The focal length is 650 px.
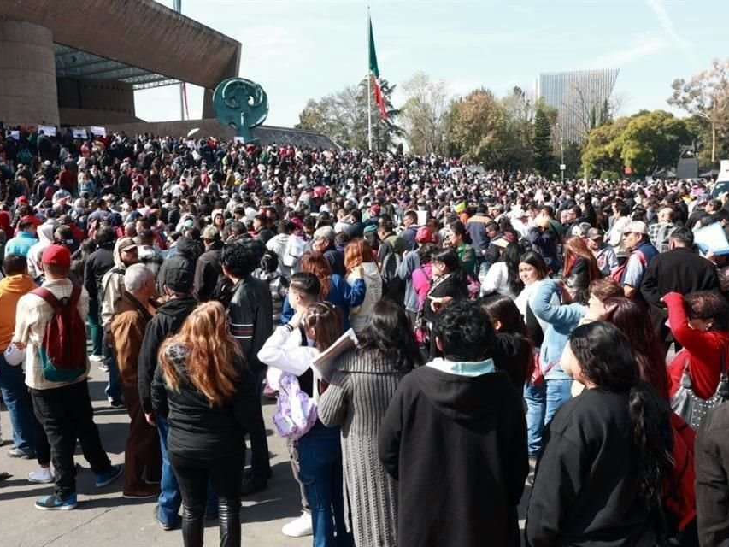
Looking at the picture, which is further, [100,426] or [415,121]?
[415,121]

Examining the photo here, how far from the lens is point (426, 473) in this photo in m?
2.67

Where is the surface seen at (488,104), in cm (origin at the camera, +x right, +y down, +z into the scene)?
(1167, -1591, 6120)

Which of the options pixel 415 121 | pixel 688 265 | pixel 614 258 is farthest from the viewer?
pixel 415 121

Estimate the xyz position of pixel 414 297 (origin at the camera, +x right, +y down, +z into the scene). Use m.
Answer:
(0.50, 0.24, 6.52)

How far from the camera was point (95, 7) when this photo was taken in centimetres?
3182

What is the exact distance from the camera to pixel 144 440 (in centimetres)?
465

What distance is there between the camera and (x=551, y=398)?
4.48 m

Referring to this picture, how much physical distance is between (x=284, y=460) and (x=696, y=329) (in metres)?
3.23

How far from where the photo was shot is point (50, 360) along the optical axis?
4390 mm

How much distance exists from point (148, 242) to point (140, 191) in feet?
30.6

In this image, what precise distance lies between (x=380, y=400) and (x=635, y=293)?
3984 millimetres

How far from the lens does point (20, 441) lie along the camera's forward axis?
5374 millimetres

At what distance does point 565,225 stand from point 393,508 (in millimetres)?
8547

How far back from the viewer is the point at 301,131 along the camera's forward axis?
49.4 meters

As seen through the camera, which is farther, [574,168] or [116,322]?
[574,168]

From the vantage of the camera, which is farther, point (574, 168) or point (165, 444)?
point (574, 168)

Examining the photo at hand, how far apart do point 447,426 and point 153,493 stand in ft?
9.62

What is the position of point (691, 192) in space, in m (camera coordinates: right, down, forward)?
(11.28, -2.78, 22.46)

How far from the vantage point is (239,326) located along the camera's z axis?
4.79m

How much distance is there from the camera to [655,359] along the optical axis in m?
3.25

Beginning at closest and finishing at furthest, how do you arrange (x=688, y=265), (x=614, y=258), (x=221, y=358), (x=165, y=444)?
(x=221, y=358), (x=165, y=444), (x=688, y=265), (x=614, y=258)

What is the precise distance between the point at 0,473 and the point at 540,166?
67.2m
